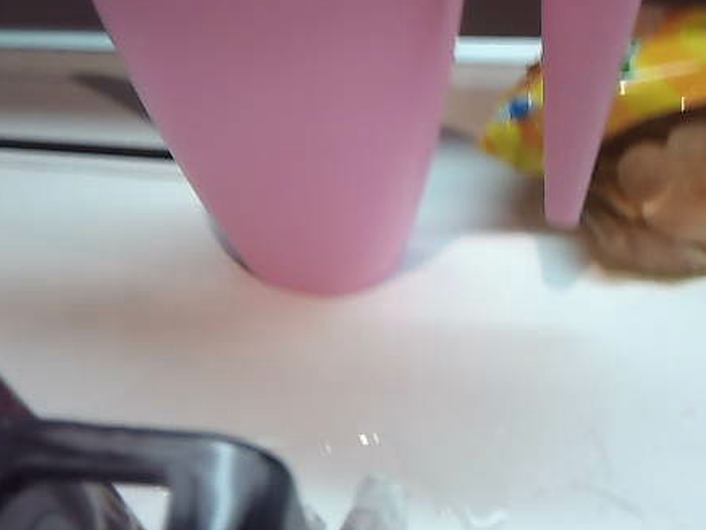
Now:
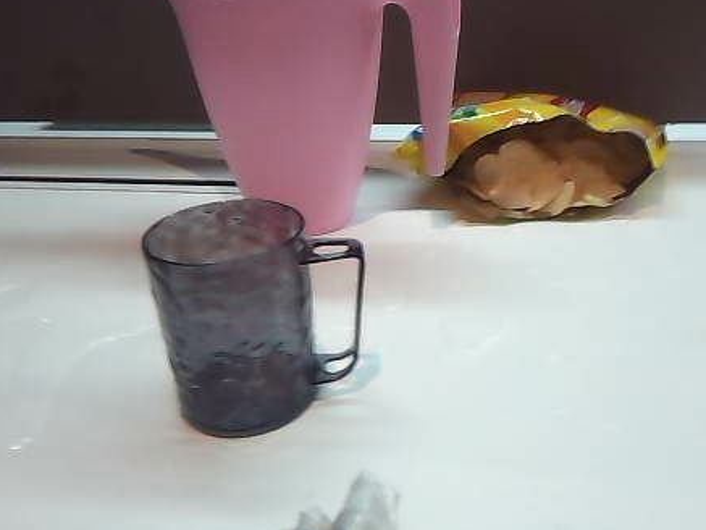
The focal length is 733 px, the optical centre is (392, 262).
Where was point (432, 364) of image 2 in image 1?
out of view
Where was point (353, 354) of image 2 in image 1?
out of view
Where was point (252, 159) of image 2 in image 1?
[224, 185]
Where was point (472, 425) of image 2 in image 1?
out of view
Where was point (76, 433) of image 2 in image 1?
out of view
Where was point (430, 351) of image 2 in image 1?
out of view
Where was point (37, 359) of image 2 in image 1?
out of view
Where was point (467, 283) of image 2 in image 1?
[631, 462]
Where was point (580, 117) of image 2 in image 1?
out of view
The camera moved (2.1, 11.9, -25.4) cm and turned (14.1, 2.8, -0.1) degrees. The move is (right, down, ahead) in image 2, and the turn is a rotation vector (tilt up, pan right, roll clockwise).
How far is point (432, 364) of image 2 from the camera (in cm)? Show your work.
Same point in image 1: out of view, so can't triangulate
Estimated depth ≈ 41.3 cm
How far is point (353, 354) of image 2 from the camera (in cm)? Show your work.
Same point in image 1: out of view, so can't triangulate
Estimated depth ≈ 42.1 cm
